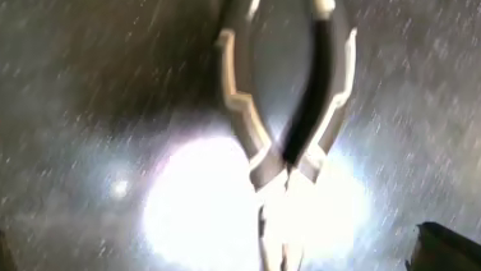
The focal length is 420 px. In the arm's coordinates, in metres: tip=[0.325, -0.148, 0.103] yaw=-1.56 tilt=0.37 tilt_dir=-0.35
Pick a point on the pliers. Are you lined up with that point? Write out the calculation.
Pliers: pixel (282, 180)
Spot straight below the gripper: (187, 154)
Gap right in the image ≈ 0.044 m
Gap up in the image ≈ -0.012 m
Image right, in the arm's axes = (cos(yaw), sin(yaw)) = (cos(-1.56), sin(-1.56)) = (0.011, -1.000)
Image up, in the arm's axes = (-sin(yaw), cos(yaw)) = (1.000, 0.011)
Move = gap right × image right + gap up × image up = 0.044 × (0.011, -1.000) + (-0.012) × (1.000, 0.011) = (-0.012, -0.044) m
Goal = tip + move = (0.325, -0.148) + (-0.012, -0.044) = (0.313, -0.192) m
Distance to move = √((-0.012)² + (-0.044)²) = 0.046 m
Lined up (within 0.02 m)? 0.046 ≥ 0.02, so no
